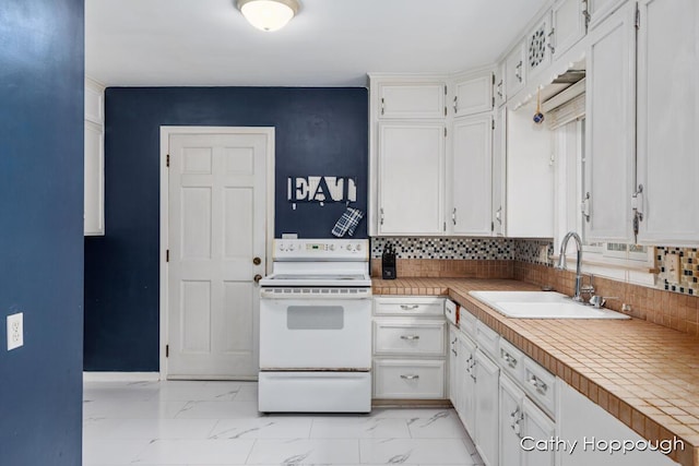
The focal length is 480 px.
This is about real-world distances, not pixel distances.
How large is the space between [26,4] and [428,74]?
2573 mm

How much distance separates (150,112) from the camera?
3.84 meters

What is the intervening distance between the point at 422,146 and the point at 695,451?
2825 millimetres

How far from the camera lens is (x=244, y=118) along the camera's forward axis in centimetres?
384

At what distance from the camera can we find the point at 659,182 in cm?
144

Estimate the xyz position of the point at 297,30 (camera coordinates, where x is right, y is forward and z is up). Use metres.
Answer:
(-0.29, 2.72, 1.14)

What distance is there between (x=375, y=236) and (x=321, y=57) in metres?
1.34

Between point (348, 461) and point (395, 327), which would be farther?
point (395, 327)

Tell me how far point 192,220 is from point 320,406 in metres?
1.78

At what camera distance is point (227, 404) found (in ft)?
11.0

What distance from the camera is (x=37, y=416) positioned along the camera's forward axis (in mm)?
1524

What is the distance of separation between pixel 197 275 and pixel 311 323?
1.23m

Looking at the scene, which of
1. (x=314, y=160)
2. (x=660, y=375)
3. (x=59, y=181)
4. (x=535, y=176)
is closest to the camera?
(x=660, y=375)

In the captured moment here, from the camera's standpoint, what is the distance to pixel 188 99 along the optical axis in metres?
3.84

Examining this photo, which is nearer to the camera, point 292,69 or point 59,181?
point 59,181

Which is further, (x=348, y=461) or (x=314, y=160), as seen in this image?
(x=314, y=160)

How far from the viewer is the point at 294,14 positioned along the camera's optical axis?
2.46 m

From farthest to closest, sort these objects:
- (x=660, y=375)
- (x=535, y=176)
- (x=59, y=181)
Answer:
1. (x=535, y=176)
2. (x=59, y=181)
3. (x=660, y=375)

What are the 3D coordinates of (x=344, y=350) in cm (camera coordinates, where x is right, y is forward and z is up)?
(-3, 312, -76)

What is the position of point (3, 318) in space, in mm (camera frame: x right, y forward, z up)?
(-988, 1383, -243)

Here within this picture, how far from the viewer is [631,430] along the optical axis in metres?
1.06

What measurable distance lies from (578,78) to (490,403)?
1638mm

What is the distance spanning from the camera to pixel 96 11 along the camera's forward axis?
8.24 feet
